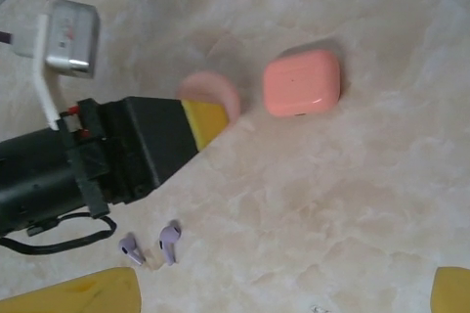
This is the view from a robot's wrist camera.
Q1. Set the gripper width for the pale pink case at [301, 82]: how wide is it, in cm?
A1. 5.7 centimeters

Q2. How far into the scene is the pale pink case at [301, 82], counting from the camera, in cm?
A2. 26.8 centimeters

